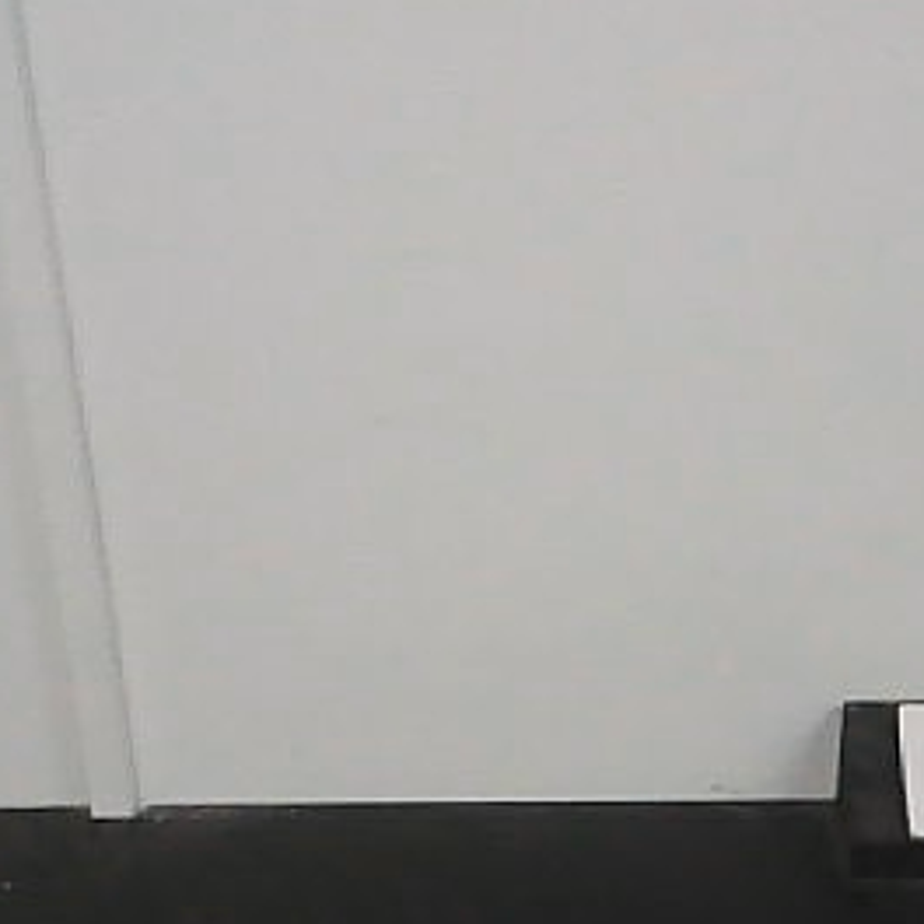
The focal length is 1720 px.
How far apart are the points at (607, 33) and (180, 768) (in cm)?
49.2
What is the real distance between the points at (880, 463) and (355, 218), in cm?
31.3
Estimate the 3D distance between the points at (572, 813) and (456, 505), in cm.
20.3
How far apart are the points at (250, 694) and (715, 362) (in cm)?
33.7
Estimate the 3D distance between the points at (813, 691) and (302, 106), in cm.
42.9
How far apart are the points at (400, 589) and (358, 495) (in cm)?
6.2
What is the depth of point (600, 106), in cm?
87.9
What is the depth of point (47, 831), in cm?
104.1
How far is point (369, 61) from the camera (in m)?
0.87
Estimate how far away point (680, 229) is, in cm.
90.6
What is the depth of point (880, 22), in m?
0.87
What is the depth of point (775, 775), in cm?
104.7
